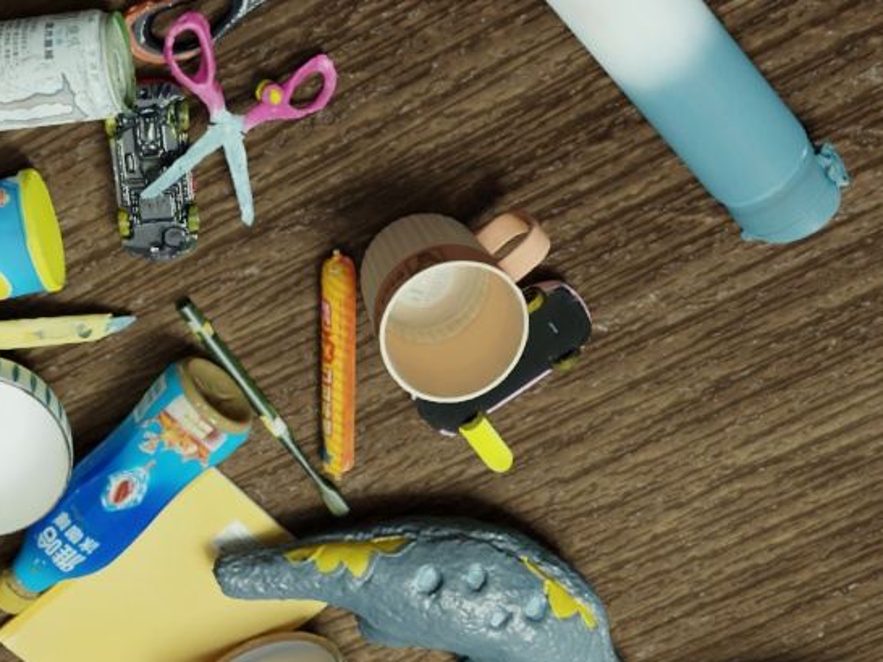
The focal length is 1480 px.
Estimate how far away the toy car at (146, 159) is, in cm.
86.0
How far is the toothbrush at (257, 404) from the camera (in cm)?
95.3
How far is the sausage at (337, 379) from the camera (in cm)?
93.4
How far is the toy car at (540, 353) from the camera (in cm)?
92.4
